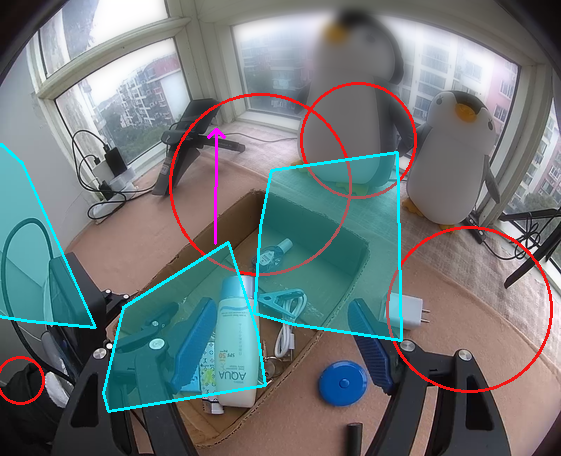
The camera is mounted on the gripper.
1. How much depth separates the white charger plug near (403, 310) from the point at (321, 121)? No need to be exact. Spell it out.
eight centimetres
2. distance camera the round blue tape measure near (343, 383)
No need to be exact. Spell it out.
seventeen centimetres
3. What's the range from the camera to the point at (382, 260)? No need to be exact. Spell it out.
twenty-seven centimetres
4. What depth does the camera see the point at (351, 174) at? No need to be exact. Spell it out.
thirty-two centimetres
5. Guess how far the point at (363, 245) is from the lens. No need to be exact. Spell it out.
twenty-one centimetres
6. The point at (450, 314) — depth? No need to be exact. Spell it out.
twenty-one centimetres
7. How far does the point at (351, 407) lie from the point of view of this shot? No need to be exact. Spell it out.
sixteen centimetres
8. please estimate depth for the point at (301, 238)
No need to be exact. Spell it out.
twenty-eight centimetres
